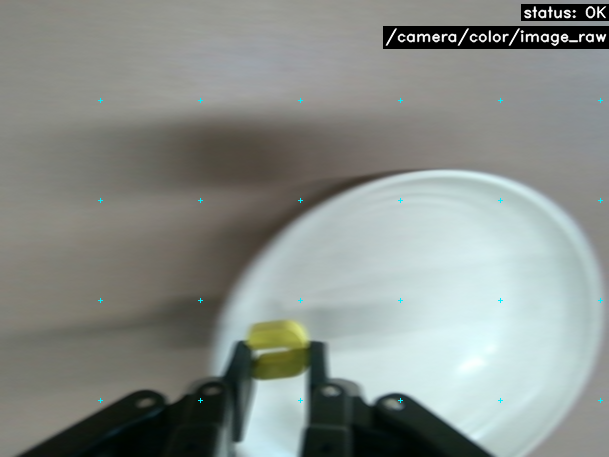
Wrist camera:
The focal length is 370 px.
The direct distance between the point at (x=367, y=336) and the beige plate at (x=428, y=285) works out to 4 centimeters.
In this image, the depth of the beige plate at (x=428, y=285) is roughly 19 centimeters.
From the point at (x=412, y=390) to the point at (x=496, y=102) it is 16 centimeters.
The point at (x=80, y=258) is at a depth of 17 centimeters.
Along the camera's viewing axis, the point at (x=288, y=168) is 17 centimeters out.
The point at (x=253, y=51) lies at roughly 15 centimeters from the camera.
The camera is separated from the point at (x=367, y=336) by 20 centimeters.
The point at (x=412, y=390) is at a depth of 21 centimeters.
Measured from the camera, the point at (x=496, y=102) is 17 centimeters away.
